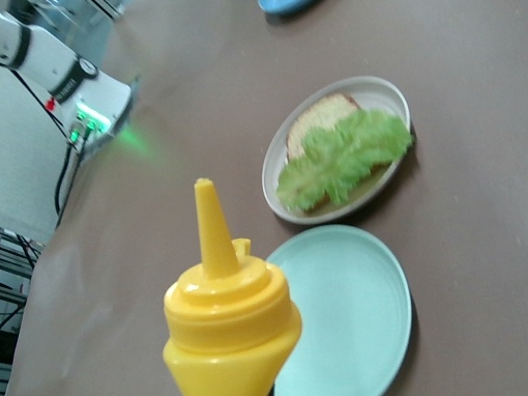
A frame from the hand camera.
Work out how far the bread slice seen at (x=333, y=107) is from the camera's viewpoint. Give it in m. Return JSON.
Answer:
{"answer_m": 0.494}
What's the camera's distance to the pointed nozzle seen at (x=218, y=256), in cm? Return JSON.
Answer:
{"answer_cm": 11.7}
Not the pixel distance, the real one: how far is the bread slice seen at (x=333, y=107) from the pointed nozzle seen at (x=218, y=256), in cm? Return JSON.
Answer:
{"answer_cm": 42.6}
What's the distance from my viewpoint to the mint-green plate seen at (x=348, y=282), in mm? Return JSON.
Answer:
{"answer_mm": 407}
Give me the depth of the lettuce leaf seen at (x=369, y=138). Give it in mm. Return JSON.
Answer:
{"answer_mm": 421}
